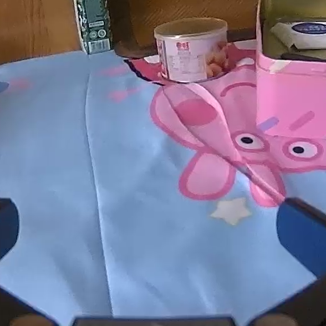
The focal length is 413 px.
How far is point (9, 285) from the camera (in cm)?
22.0
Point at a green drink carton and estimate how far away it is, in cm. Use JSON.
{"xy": [93, 13], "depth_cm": 59.2}
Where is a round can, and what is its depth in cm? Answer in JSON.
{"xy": [190, 49], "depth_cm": 42.8}
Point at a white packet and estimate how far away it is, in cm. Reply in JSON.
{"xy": [309, 32], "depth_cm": 49.4}
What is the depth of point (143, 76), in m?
0.47
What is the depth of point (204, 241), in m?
0.24
